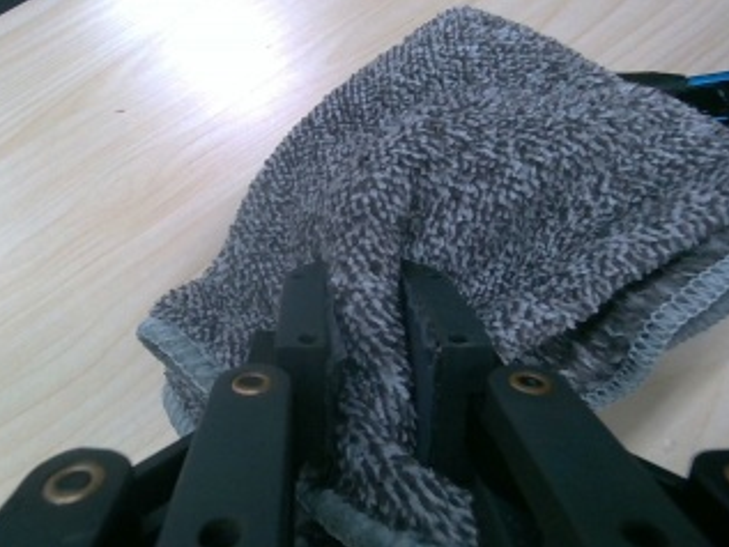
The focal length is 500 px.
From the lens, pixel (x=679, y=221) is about 10 cm away.
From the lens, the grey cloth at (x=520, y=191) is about 10 cm away.
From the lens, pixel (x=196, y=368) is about 9 cm away.
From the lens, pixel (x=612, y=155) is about 10 cm away.
